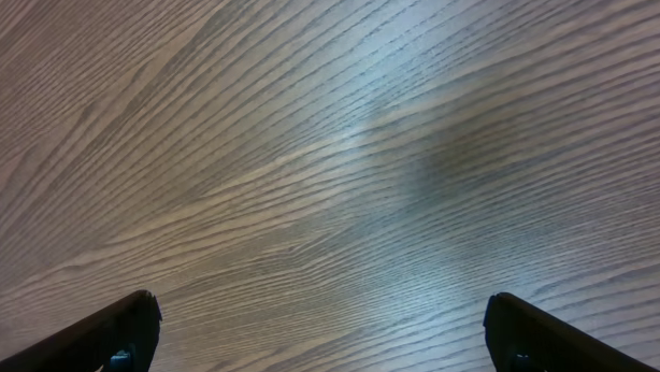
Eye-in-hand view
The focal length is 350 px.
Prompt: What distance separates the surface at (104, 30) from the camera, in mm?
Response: 286 mm

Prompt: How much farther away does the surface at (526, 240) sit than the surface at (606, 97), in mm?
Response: 36 mm

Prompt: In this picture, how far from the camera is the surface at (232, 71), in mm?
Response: 268 mm

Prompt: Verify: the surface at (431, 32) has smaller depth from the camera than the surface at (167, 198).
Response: yes

